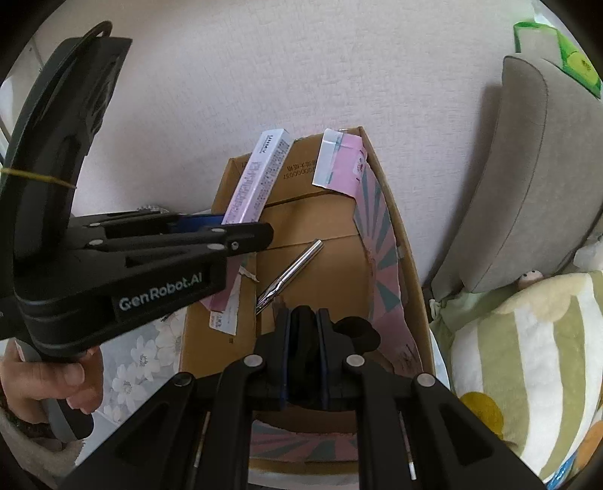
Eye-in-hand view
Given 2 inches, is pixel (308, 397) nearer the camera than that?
no

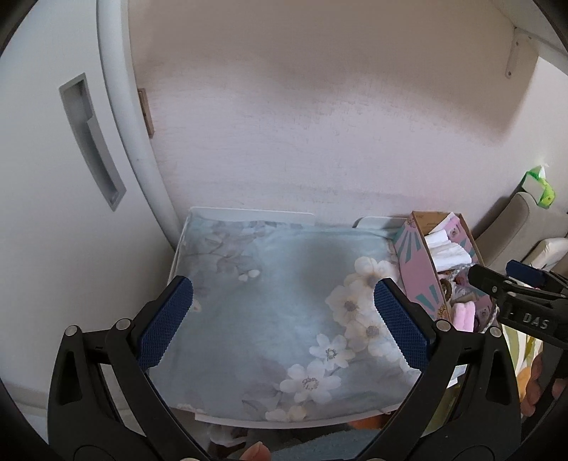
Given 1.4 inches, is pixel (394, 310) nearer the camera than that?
no

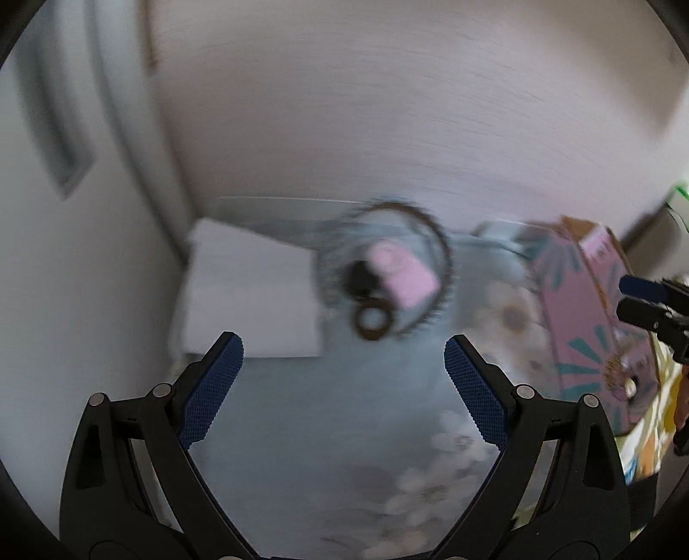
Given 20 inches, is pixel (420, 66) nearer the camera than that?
yes

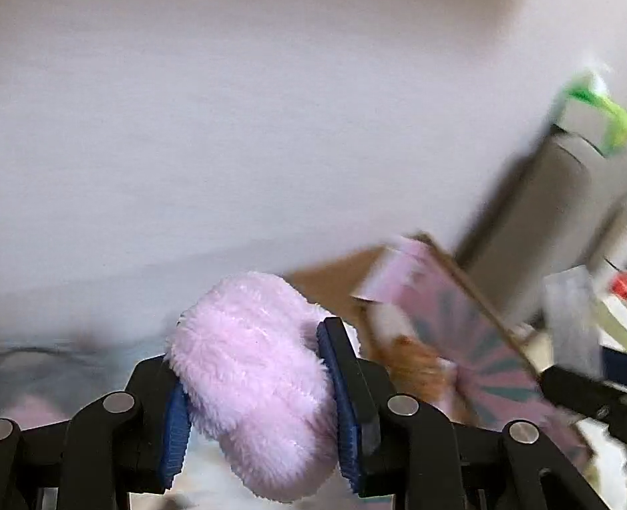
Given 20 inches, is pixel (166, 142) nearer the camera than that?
yes

